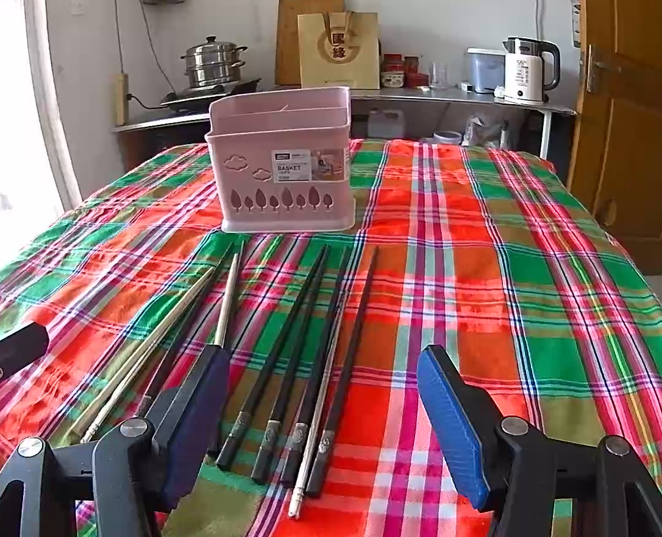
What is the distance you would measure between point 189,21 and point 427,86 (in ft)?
4.012

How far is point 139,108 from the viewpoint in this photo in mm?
1472

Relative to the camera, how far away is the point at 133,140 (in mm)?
1479

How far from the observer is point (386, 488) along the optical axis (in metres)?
0.164

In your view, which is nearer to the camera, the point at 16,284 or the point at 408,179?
the point at 16,284

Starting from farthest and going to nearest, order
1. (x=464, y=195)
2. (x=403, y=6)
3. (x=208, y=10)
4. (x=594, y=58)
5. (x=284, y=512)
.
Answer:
(x=208, y=10) > (x=403, y=6) > (x=594, y=58) > (x=464, y=195) > (x=284, y=512)

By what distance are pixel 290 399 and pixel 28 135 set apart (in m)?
1.600

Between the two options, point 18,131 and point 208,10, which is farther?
point 208,10

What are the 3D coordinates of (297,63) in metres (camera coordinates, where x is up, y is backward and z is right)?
(0.929, -1.513, -0.145)

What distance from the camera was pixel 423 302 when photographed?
285 mm

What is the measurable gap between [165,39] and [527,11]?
69.12 inches

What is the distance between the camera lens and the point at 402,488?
0.535 ft

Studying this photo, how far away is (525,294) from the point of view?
0.920 feet

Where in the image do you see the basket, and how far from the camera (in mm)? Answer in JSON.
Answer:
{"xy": [283, 166], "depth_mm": 360}

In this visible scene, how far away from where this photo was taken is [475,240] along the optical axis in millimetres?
348

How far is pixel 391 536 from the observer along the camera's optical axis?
14.1cm

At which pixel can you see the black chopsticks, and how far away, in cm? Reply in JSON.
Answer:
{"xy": [289, 377], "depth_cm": 23.0}

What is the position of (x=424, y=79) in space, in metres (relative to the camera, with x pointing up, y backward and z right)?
(0.802, -1.420, 0.404)

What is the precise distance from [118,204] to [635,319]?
0.650 m
